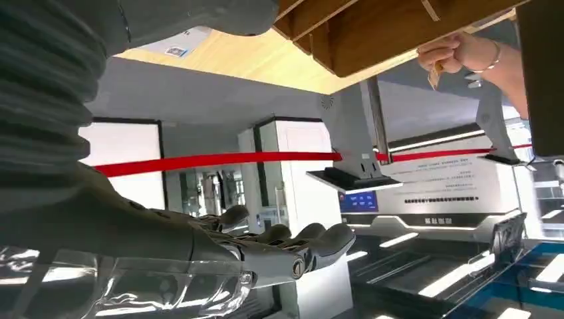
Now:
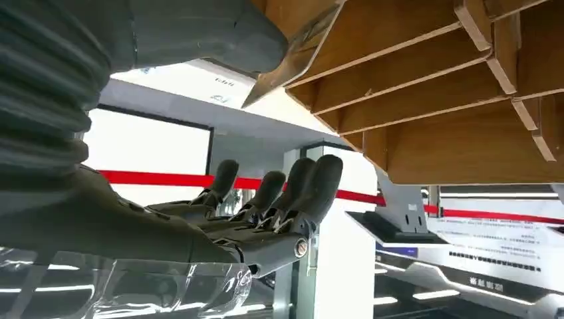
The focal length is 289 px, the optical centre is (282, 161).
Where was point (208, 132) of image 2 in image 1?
[155, 126]
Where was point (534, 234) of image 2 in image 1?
[469, 169]
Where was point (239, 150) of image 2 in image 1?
[191, 138]
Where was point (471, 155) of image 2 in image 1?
[390, 35]
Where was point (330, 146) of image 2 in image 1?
[283, 120]
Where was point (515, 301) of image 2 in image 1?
[463, 229]
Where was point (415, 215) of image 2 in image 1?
[369, 163]
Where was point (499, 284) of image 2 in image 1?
[449, 218]
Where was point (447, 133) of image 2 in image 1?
[371, 26]
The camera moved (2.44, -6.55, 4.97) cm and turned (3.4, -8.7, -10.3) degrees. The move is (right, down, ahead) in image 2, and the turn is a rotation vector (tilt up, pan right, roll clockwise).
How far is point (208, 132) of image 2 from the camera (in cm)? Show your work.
In image 1: (155, 126)
Lens distortion: small
Without the rotation = (155, 126) rotated by (-3.4, 8.7, 10.3) degrees = (211, 128)
Shift in y = 128 − 132 = -4 px, too small to triangulate
Estimated depth ≈ 356.5 cm
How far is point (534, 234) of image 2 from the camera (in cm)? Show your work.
In image 1: (469, 169)
Lens distortion: small
Without the rotation = (469, 169) rotated by (-3.4, 8.7, 10.3) degrees = (533, 230)
Shift in y = 230 − 234 = -4 px, too small to triangulate
Estimated depth ≈ 557.0 cm
